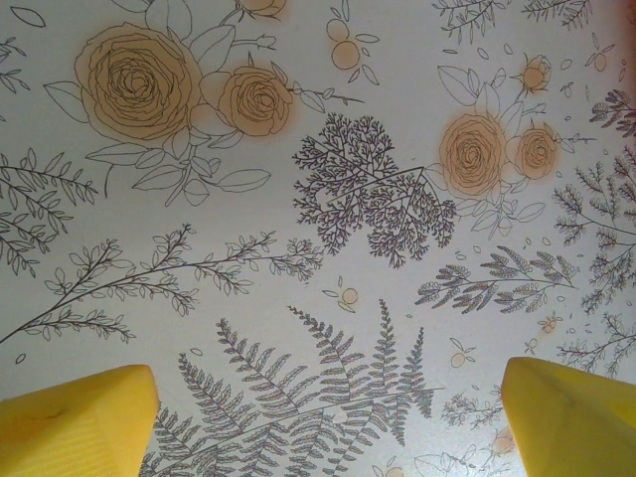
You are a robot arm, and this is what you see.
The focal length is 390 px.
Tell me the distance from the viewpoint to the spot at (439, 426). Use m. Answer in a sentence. Looking through the camera, the spot at (439, 426) is about 0.201 m away.
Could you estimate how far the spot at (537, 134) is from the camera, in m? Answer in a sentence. The z-distance from the camera to the spot at (537, 134) is 0.200 m.
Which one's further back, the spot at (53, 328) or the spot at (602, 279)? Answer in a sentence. Of the spot at (53, 328) and the spot at (602, 279), the one with the larger depth is the spot at (602, 279).
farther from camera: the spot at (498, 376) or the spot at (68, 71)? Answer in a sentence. Measured from the camera, the farther of the spot at (498, 376) and the spot at (68, 71) is the spot at (498, 376).
